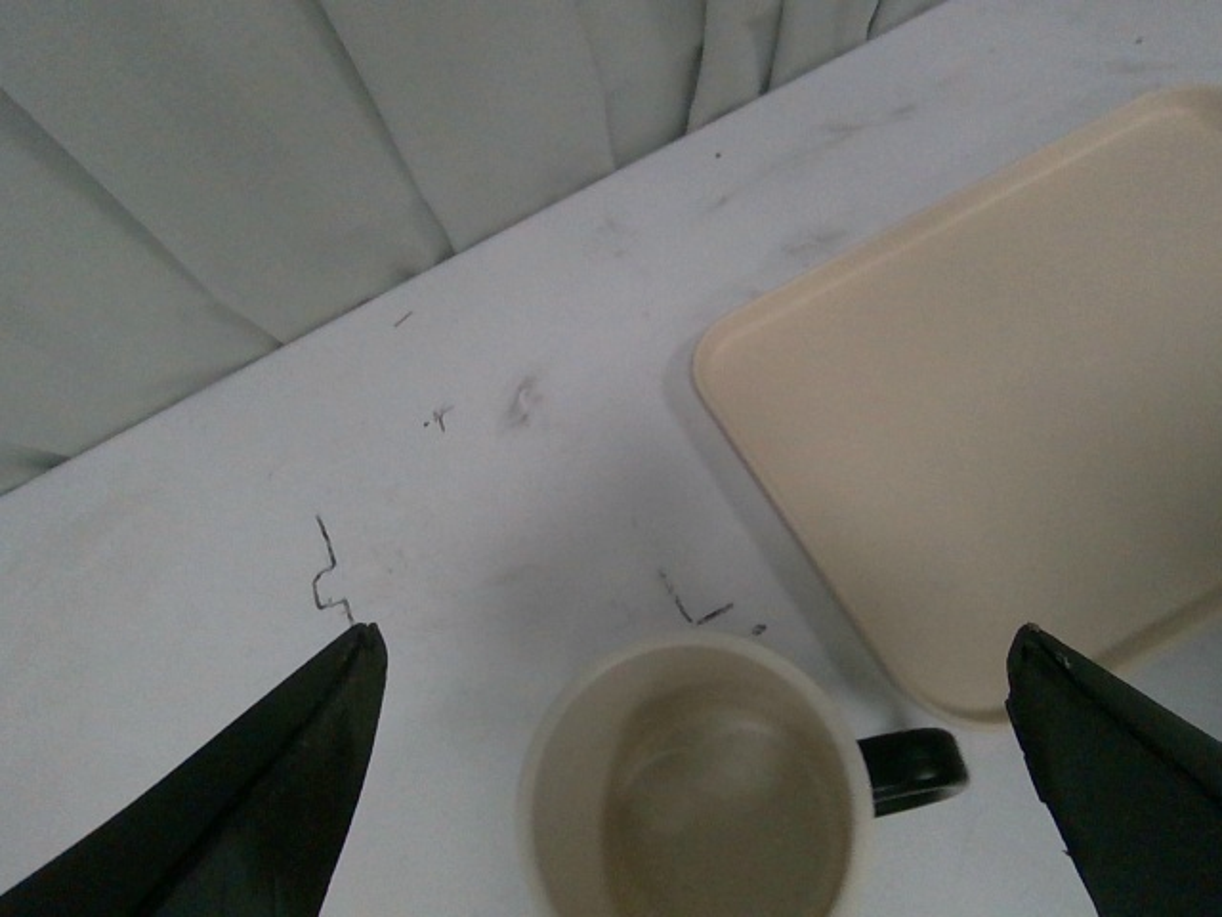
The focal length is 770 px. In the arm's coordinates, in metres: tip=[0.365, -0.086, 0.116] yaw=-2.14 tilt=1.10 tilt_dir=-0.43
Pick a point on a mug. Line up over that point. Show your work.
Mug: pixel (699, 803)
Going straight down, the gripper lands at: (768, 828)
Offset right in the image ≈ -0.024 m
Offset up in the image ≈ 0.008 m
Image right, in the arm's axes = (cos(yaw), sin(yaw)) = (cos(-2.14), sin(-2.14)) = (-0.539, -0.842)
Image up, in the arm's axes = (-sin(yaw), cos(yaw)) = (0.842, -0.539)
Move = offset right × image right + offset up × image up = -0.024 × (-0.539, -0.842) + 0.008 × (0.842, -0.539) = (0.020, 0.016) m
New position = tip + move = (0.365, -0.086) + (0.020, 0.016) = (0.385, -0.070) m
Length of the move = √(0.020² + 0.016²) = 0.026 m
Already lined up (within 0.02 m)? 0.026 ≥ 0.02, so no
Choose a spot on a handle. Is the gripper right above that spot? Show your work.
Handle: pixel (915, 765)
Going straight down, the gripper lands at: (768, 828)
Offset right in the image ≈ 0.044 m
Offset up in the image ≈ 0.007 m
Image right, in the arm's axes = (cos(yaw), sin(yaw)) = (cos(-2.14), sin(-2.14)) = (-0.539, -0.842)
Image up, in the arm's axes = (-sin(yaw), cos(yaw)) = (0.842, -0.539)
Move = offset right × image right + offset up × image up = 0.044 × (-0.539, -0.842) + 0.007 × (0.842, -0.539) = (-0.018, -0.041) m
New position = tip + move = (0.365, -0.086) + (-0.018, -0.041) = (0.347, -0.127) m
Length of the move = √((-0.018)² + (-0.041)²) = 0.045 m
Lined up (within 0.02 m)? 0.045 ≥ 0.02, so no
